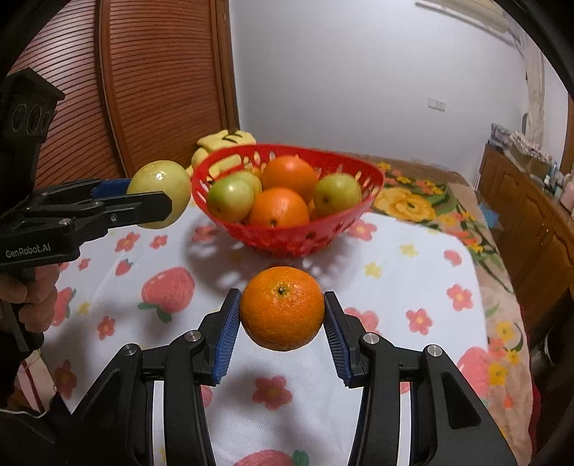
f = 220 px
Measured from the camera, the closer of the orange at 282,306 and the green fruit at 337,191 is the orange.
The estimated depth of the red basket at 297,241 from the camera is 8 in.
